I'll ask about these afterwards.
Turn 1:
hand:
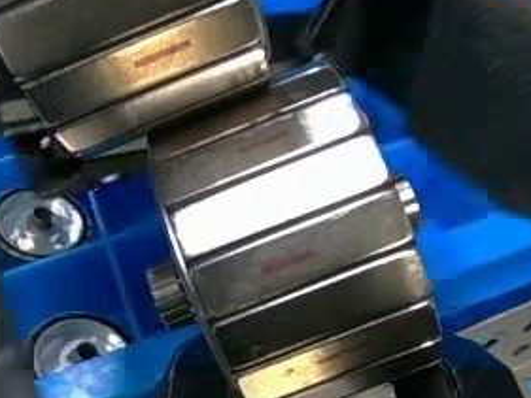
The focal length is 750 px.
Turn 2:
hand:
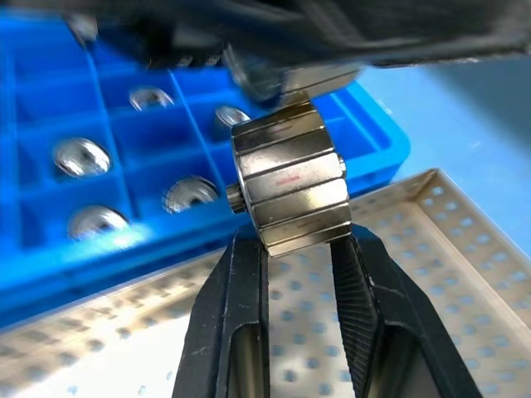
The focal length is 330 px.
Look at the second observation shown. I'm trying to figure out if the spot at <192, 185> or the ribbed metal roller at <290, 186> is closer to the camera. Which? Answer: The ribbed metal roller at <290, 186> is nearer the lens.
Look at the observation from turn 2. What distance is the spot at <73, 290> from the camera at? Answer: Looks like 6 inches.
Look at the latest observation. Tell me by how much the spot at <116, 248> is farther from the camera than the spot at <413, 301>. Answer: Approximately 3 inches.
